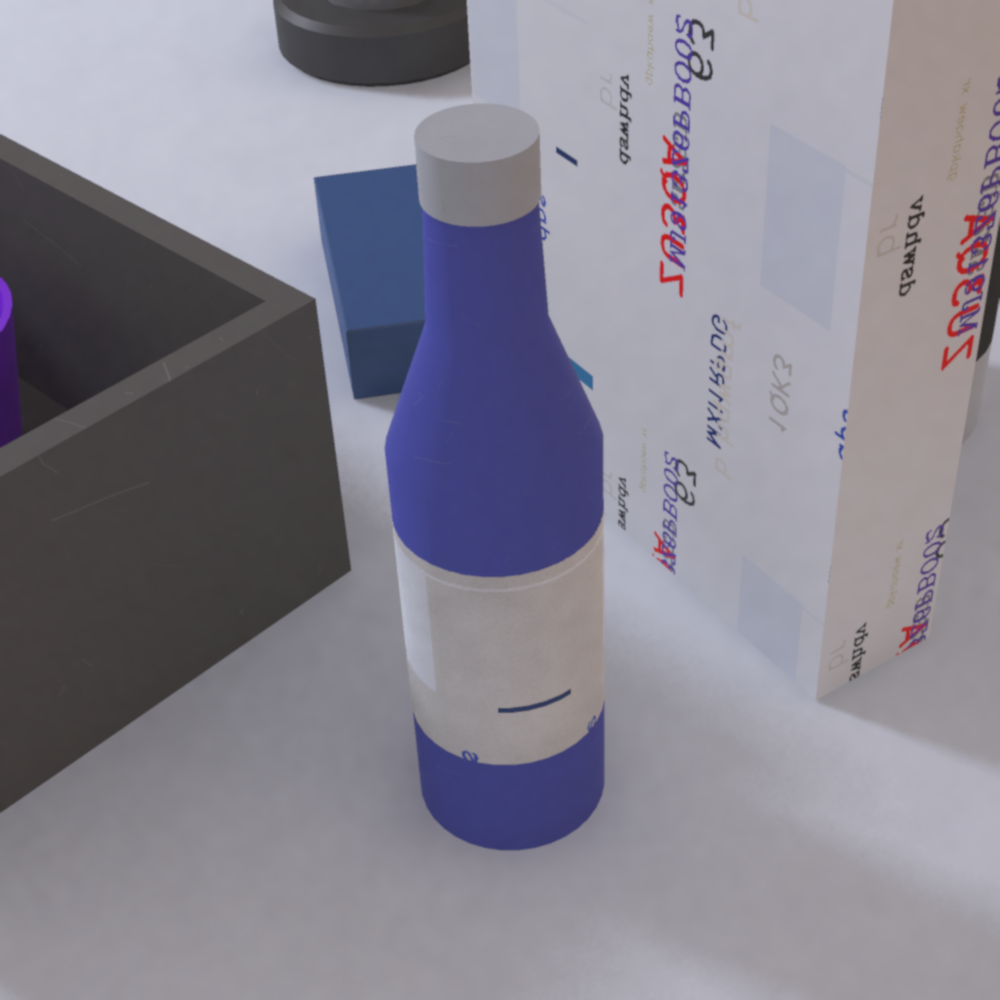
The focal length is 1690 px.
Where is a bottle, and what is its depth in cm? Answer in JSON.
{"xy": [497, 505], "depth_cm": 43.8}
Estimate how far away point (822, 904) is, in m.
0.506
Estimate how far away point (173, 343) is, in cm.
61.5
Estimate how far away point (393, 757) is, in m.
0.558
